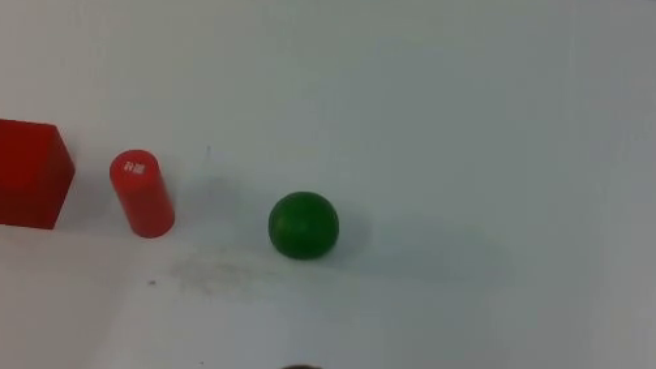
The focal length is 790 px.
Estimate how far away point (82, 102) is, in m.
0.581
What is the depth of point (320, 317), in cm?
49.1
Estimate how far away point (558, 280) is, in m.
0.510
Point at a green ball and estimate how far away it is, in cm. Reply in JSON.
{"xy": [301, 224], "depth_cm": 48.7}
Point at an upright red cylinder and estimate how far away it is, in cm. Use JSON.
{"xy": [140, 194], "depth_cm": 47.7}
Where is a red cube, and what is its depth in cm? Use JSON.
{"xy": [13, 172], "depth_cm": 48.4}
